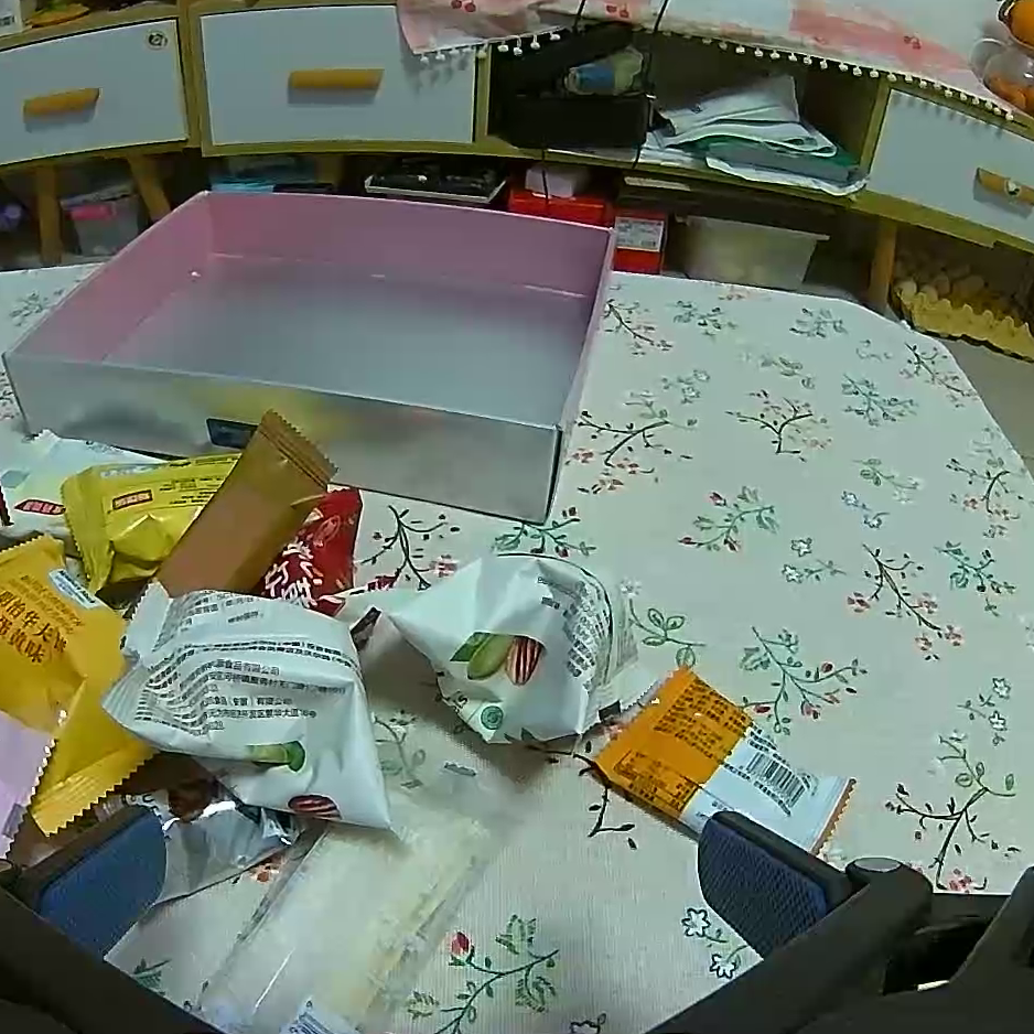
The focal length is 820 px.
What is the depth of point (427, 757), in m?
0.249
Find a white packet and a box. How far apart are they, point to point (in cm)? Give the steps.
White packet: at (245, 685), depth: about 19.7 cm
Box: at (428, 370), depth: about 38.2 cm
Gap in the image plane: about 14.2 cm
Depth gap = 38.2 - 19.7 = 18.5 cm
Total distance = sqrt(gap in the image plane^2 + depth gap^2) = sqrt(14.2^2 + 18.5^2) = 23.3 cm
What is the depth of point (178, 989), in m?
0.199
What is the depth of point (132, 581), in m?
0.274
